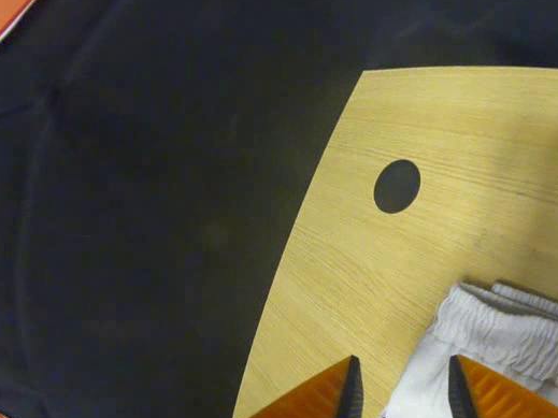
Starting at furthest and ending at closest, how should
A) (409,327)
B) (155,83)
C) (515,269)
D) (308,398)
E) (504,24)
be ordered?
1. (504,24)
2. (155,83)
3. (409,327)
4. (515,269)
5. (308,398)

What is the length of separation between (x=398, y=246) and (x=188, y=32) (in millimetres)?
288

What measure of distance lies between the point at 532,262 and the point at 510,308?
0.041m

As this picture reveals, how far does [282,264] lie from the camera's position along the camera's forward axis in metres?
0.422

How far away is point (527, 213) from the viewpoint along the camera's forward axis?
18.1cm

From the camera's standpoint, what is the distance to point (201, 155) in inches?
13.05

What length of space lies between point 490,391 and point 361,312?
19.9 cm

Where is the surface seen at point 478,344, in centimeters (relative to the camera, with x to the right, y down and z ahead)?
(10.8, 9.0, 15.7)

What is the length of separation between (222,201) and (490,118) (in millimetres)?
274

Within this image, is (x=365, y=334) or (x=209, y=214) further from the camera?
(x=209, y=214)

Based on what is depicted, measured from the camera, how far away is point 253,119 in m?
0.349

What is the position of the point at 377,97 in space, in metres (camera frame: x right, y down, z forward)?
(0.108, -0.149, 0.368)

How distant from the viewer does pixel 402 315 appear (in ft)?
0.799

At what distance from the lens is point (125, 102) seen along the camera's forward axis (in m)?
0.269

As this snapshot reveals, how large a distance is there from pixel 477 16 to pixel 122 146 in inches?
18.04

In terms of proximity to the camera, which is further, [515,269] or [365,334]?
[365,334]

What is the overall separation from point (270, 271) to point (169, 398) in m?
0.255

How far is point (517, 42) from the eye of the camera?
347 millimetres

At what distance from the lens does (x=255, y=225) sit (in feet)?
1.304

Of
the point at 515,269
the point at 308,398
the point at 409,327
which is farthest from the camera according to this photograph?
the point at 409,327

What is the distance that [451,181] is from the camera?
0.246 meters

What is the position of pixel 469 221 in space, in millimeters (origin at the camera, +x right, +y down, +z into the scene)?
(136, 10, 219)

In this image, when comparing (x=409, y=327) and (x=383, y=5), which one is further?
(x=383, y=5)
